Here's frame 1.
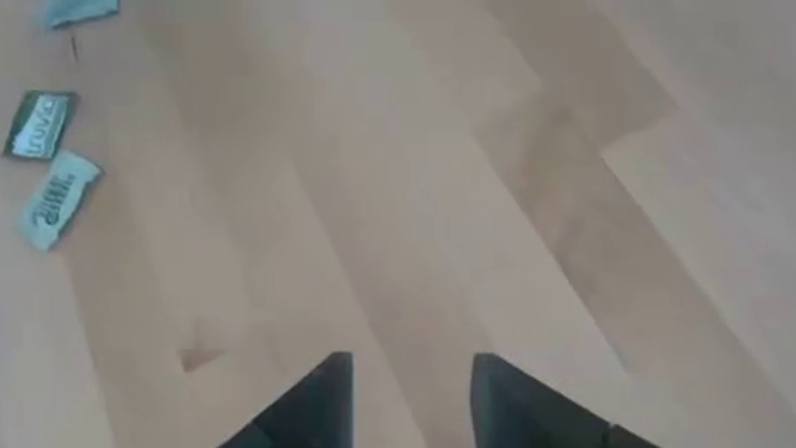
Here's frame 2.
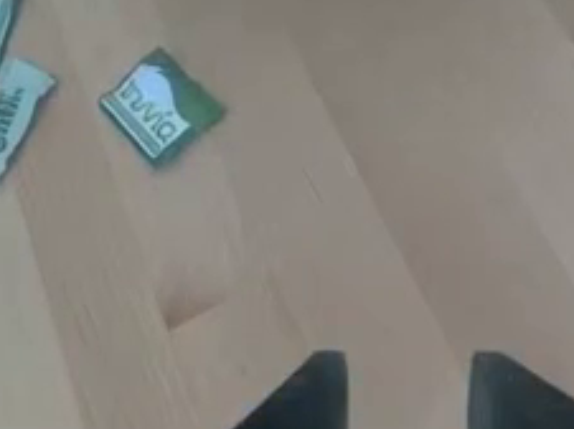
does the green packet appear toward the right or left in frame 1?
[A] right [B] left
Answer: [B] left
